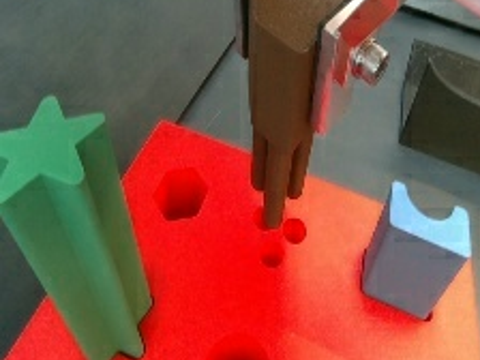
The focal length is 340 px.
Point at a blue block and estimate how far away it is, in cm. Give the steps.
Position in the image: (412, 258)
Opposite edges: (395, 305), (431, 220)
Apparent size = √((431 - 395)² + (305 - 220)²) = 92 px
True size ≈ 4.8 cm
Distance from the camera = focal length · true size / apparent size = 340 · 4.8 / 92 = 17.7 cm
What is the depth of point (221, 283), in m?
0.191
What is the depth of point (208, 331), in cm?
17.6
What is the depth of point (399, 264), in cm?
17.2
